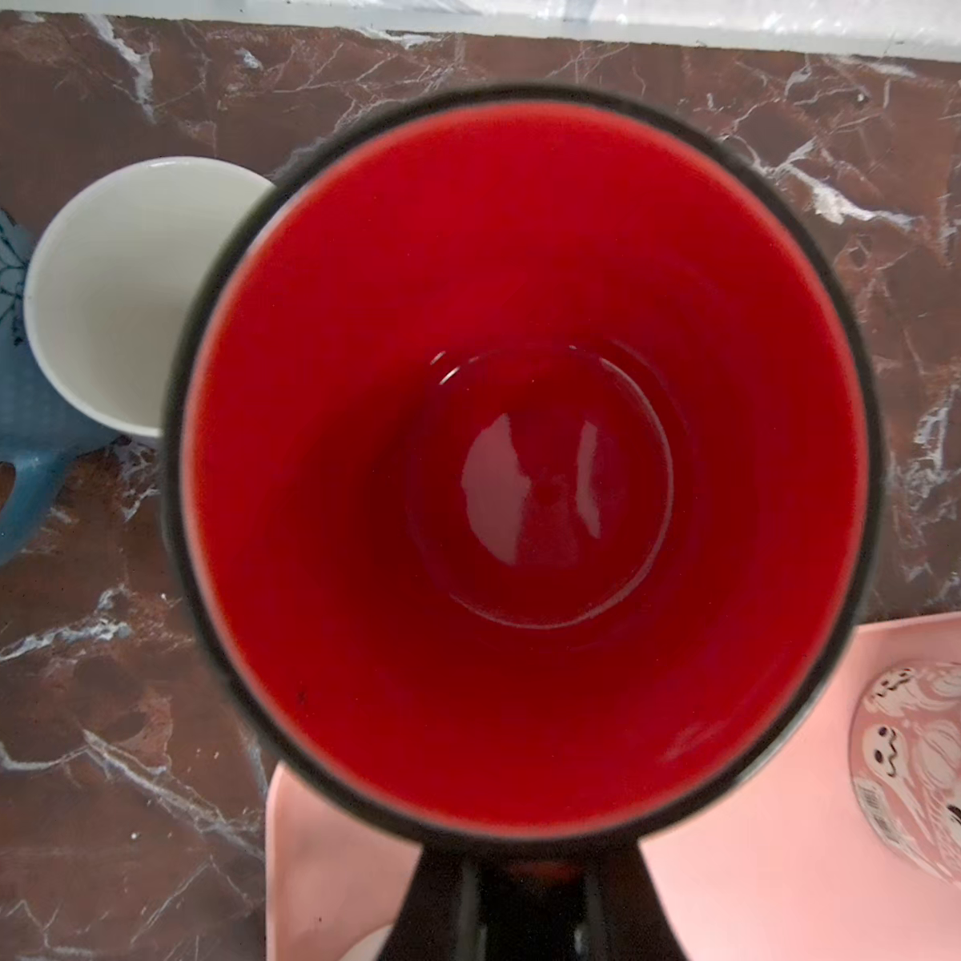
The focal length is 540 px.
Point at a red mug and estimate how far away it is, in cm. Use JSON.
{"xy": [522, 465], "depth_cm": 14.2}
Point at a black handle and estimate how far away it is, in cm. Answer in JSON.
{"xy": [480, 909], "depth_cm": 6.2}
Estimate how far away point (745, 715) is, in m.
0.070
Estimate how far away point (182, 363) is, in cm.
6.7
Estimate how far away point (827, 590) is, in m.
0.069
